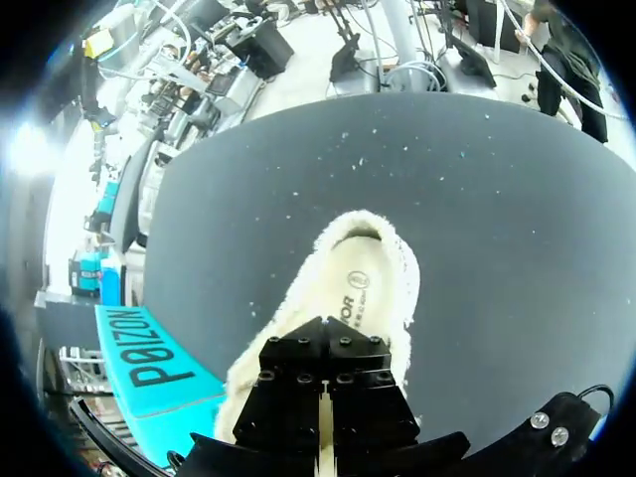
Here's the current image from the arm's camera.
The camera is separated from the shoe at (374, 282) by 12.5 centimeters.
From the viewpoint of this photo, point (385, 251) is 12.1 centimeters away.
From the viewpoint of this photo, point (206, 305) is 25.3 centimeters away.
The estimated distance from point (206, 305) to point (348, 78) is 102.5 centimeters.
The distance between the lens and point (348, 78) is 74.2 centimeters.
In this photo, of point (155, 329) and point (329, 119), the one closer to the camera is point (329, 119).
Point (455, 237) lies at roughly 14.1 centimeters from the camera.
